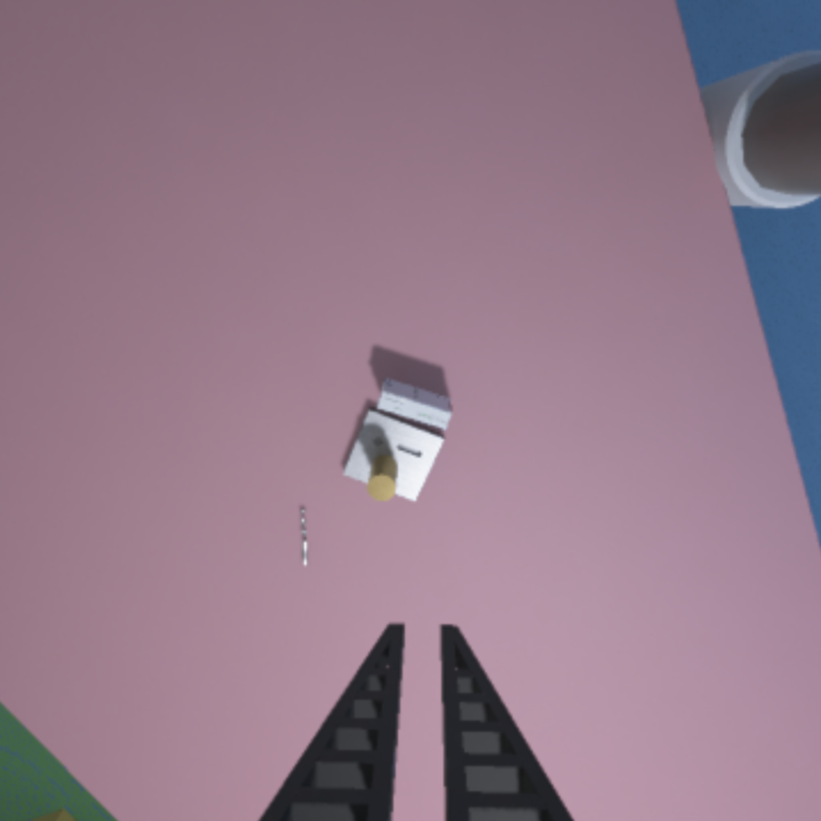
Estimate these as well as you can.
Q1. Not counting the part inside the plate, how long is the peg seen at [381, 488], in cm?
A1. about 4 centimetres

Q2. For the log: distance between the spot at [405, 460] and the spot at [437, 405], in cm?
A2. about 6 centimetres

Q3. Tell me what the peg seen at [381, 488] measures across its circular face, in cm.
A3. about 2 centimetres

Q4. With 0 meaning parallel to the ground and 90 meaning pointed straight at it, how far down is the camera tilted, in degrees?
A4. about 70°

